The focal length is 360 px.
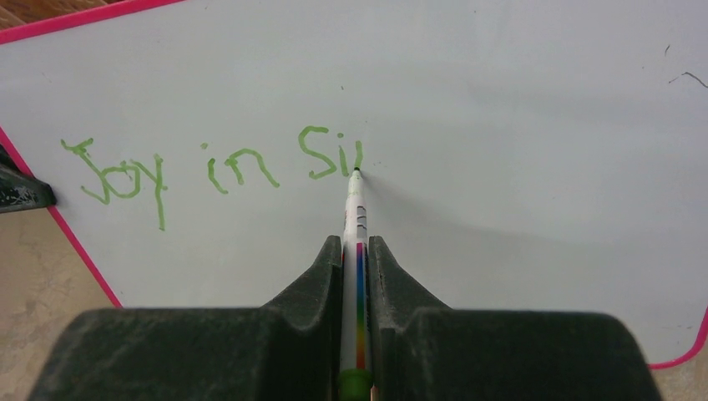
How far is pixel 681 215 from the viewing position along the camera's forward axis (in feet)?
0.655

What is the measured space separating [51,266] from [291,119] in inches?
17.16

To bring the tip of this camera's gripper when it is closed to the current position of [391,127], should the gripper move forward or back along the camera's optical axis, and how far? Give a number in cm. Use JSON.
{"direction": "forward", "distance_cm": 4.0}

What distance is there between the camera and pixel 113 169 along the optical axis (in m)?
0.215

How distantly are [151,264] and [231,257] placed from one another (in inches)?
2.34

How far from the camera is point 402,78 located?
0.177 m

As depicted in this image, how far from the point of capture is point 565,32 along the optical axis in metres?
0.162

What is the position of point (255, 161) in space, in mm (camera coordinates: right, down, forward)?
(-60, -26, 206)

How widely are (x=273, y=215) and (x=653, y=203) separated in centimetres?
21.6

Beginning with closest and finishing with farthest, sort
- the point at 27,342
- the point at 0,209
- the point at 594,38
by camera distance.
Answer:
the point at 594,38
the point at 0,209
the point at 27,342

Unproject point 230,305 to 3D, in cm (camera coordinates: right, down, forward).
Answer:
(-9.5, 7.1, 26.3)

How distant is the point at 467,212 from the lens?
0.210m

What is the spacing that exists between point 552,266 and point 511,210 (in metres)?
0.051

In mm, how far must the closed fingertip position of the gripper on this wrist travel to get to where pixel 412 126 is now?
74

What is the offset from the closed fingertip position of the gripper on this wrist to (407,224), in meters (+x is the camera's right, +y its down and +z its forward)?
(0.029, -0.005, 0.068)

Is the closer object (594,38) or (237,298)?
(594,38)

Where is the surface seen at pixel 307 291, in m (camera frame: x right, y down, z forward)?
(-0.013, 0.021, 0.089)

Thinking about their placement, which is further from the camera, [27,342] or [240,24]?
[27,342]

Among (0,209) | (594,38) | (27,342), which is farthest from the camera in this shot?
(27,342)

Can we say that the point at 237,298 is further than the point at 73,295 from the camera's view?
No

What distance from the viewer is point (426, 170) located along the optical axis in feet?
0.654

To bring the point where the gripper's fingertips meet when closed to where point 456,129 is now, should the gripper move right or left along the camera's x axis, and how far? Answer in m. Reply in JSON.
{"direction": "right", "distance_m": 0.051}

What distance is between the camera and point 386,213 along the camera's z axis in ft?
0.707

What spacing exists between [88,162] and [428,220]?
206 millimetres

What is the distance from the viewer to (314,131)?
0.195 m

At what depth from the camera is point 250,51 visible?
0.582 ft

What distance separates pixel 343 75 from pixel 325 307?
0.134m
